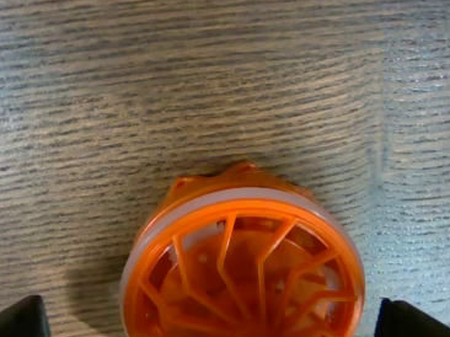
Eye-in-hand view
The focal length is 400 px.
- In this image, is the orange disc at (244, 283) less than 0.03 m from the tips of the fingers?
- yes
